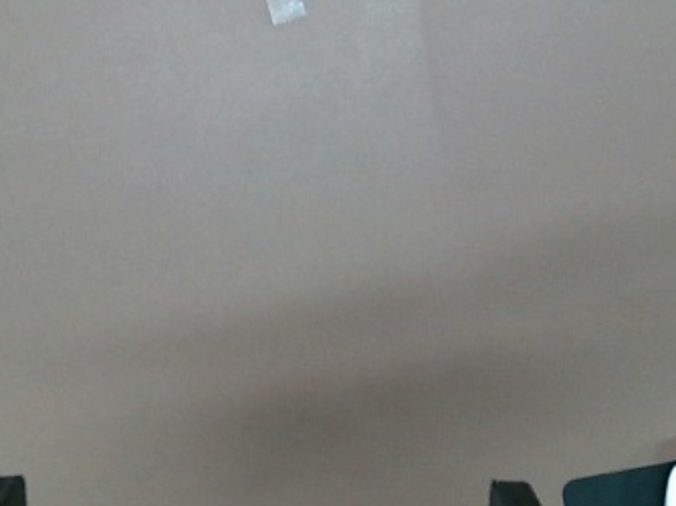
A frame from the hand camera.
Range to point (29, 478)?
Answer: ~587 millimetres
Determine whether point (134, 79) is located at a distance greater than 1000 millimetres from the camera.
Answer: no
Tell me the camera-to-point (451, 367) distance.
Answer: ~572 millimetres
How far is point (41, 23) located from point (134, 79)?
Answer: ~77 millimetres
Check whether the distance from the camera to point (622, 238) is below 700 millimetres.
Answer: yes
